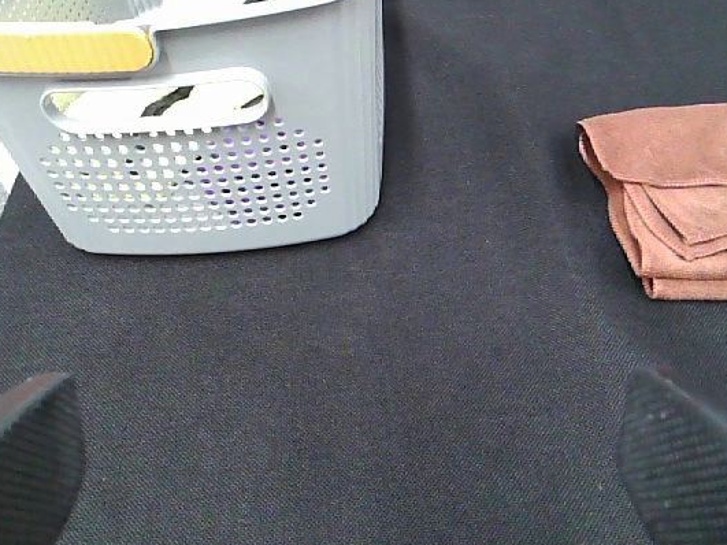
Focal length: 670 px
1. Quick one: how much further out is point 674,7 than point 652,307?
Estimated 18.5 centimeters.
2. am i right that the yellow handle at pixel 40,49 is further from camera than point 503,444
True or false?
false
3. distance from point 78,65 to the yellow handle at pixel 40,49?
About 1.8 centimeters apart.
